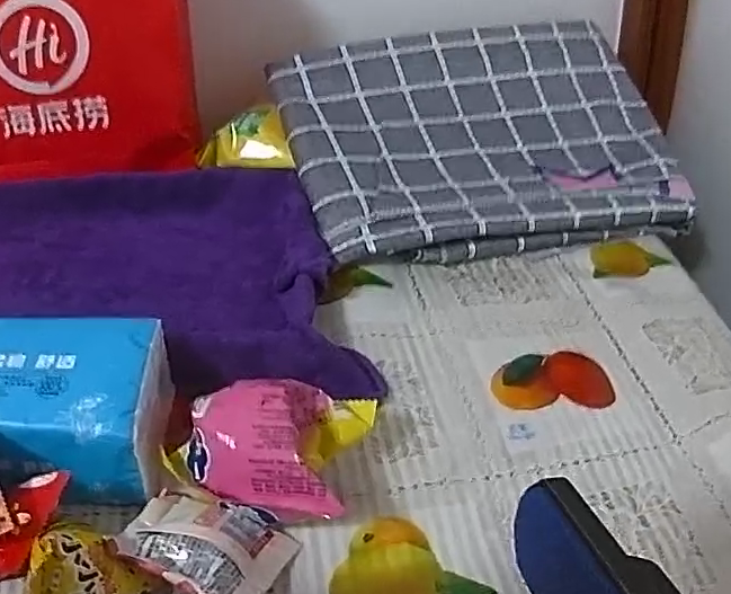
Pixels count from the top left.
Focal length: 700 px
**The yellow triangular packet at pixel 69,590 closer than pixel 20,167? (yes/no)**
Yes.

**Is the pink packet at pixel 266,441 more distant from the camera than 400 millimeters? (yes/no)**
No.

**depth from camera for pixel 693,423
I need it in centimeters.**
The depth is 38.7 centimeters.

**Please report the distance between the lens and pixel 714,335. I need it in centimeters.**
Maybe 45.4 centimeters.

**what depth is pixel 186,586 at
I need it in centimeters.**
26.7 centimeters or so.

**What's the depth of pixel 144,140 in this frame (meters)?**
0.529 meters or so.

